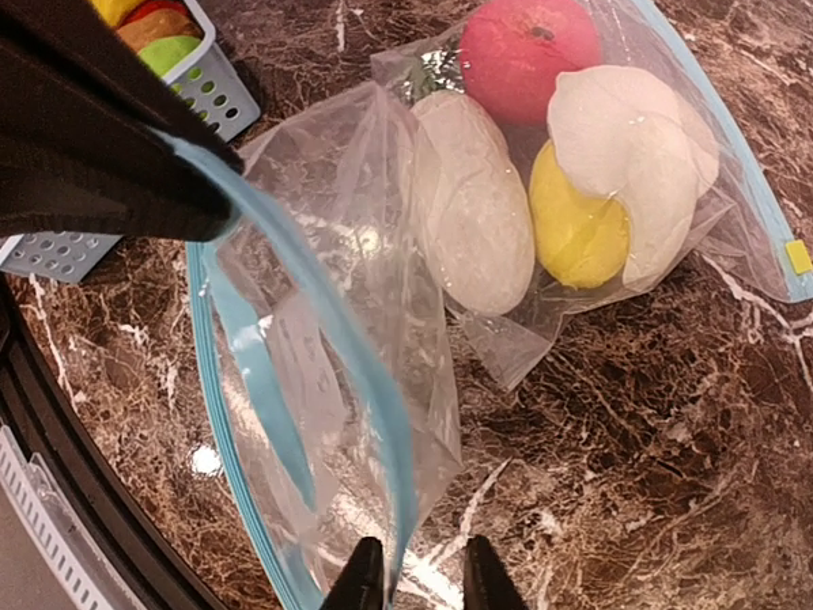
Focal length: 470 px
[request] which way in the cam pic up or down so the jaws face the bag @ [590, 114]
Return JSON.
[reply] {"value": "up"}
[request] which way in the cam pic up or down so the jaws face the red fruit @ [524, 40]
Return JSON.
[reply] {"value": "up"}
[request] which way in the cam pic up or down so the jaws face the basket @ [207, 82]
Return JSON.
[reply] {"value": "up"}
[request] How far away does the red fruit @ [524, 40] sit from the point where this was shot in m? Round it. Return JSON.
[reply] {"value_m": 0.19}
[request] sideways offset the bag @ [590, 114] vs gripper
Report lengths in m. Round it. Return JSON. Positive means right.
[reply] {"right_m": 0.06}
[request] how far ahead along the gripper direction is the basket @ [207, 82]
Report lengths in m. Round it. Return JSON.
[reply] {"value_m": 0.19}
